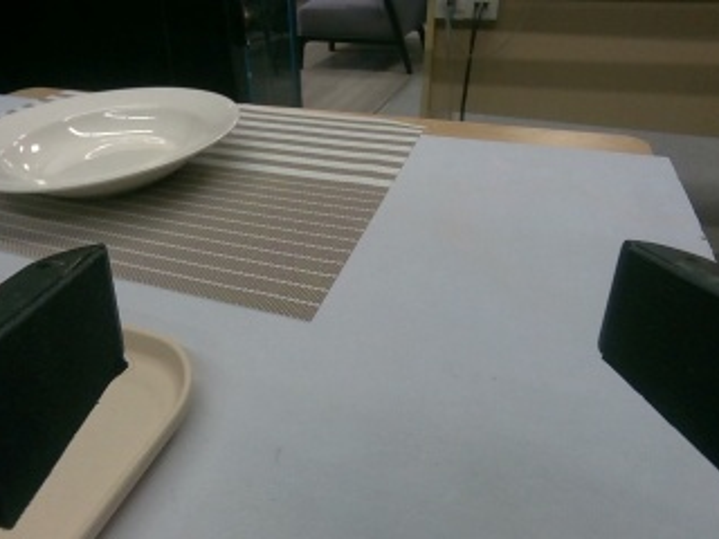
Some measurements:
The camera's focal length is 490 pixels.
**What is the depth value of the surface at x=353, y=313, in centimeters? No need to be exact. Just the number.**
25

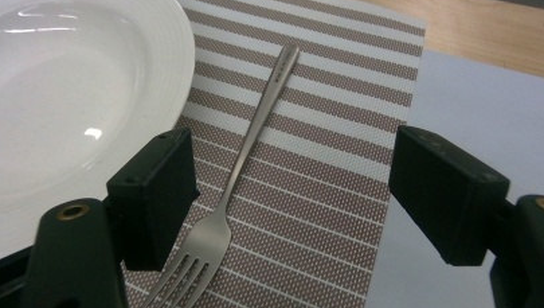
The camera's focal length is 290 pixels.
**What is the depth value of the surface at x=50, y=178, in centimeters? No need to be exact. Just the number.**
17

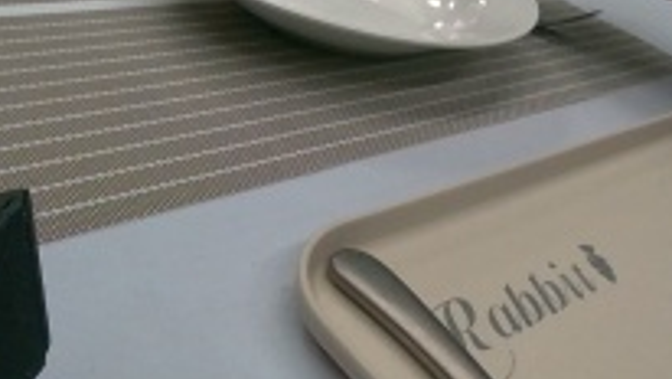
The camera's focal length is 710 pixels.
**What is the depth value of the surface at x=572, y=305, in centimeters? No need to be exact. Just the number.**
24

